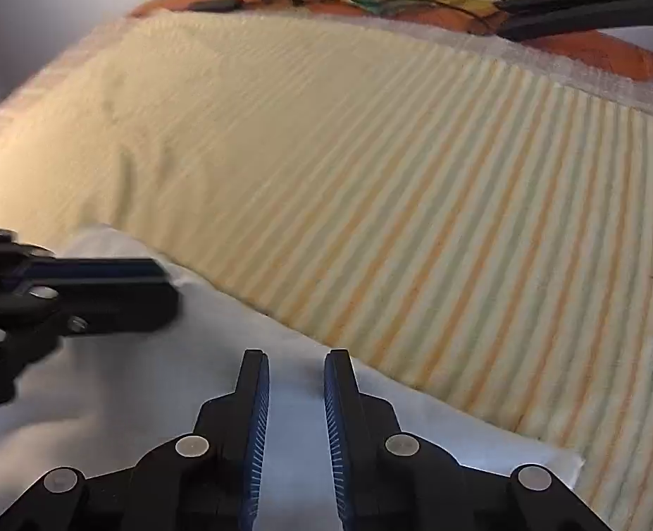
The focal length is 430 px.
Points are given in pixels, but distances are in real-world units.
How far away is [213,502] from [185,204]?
0.488ft

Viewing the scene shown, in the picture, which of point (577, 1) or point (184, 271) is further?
point (577, 1)

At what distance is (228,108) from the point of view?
0.746ft

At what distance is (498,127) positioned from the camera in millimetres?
195

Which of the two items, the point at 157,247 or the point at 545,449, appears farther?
the point at 157,247

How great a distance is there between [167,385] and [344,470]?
0.088 meters

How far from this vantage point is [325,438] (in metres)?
0.123

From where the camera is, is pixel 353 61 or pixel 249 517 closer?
pixel 249 517

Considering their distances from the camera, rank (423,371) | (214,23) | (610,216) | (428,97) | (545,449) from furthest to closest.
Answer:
(214,23) → (428,97) → (610,216) → (423,371) → (545,449)

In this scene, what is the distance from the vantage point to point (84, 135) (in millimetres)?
241

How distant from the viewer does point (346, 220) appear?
6.83 inches

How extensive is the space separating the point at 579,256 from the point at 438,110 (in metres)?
0.103

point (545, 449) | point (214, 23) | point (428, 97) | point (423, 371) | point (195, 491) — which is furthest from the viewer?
point (214, 23)

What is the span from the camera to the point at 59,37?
2.574ft

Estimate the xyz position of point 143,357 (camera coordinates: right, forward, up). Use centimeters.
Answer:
(-6.6, 14.5, -3.4)

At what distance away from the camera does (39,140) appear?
0.823ft

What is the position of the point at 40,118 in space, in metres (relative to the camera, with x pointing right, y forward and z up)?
(-0.223, 0.272, 0.115)

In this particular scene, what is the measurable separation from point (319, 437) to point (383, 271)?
0.064m

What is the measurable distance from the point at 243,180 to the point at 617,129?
0.198m

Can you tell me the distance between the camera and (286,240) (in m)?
0.170

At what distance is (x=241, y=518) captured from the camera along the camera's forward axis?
63 mm

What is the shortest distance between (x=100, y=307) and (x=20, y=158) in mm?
214

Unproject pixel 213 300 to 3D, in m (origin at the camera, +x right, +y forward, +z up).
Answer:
(-0.041, 0.153, -0.013)
